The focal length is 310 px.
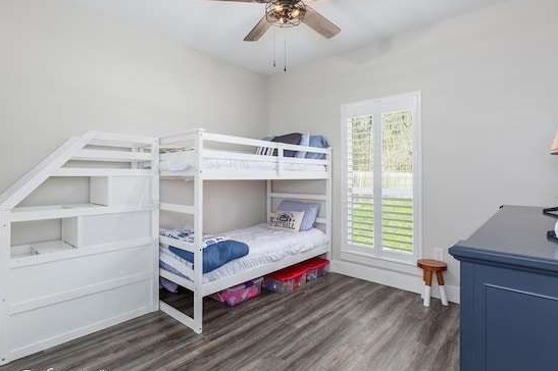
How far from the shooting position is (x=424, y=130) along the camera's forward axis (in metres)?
3.00

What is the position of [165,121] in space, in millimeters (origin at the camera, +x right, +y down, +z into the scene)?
(-1171, -660, 3099)

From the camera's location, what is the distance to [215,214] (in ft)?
11.7

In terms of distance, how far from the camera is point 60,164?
2091 mm

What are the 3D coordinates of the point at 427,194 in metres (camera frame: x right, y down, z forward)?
(1.42, 0.08, 3.01)

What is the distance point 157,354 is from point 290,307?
3.77 feet

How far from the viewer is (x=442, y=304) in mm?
2802

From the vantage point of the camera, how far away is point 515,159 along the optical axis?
102 inches

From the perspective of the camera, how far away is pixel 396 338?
7.34ft

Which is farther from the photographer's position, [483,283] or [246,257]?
[246,257]

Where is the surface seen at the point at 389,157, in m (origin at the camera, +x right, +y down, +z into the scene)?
(1.14, -0.30, 3.22)

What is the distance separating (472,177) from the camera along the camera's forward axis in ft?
9.13

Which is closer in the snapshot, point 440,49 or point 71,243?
point 71,243

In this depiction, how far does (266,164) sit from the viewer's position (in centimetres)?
289

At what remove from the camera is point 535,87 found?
2.49 metres

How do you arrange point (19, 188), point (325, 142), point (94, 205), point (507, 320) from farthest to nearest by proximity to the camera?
1. point (325, 142)
2. point (94, 205)
3. point (19, 188)
4. point (507, 320)

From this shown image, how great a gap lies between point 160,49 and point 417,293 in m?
3.51

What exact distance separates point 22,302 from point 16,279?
0.49 feet

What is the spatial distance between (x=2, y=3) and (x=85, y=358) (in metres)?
2.52

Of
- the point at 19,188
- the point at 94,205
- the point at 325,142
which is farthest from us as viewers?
the point at 325,142

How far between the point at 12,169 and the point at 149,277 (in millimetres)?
1298

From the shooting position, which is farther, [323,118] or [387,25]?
[323,118]

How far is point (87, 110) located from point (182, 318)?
6.22 feet
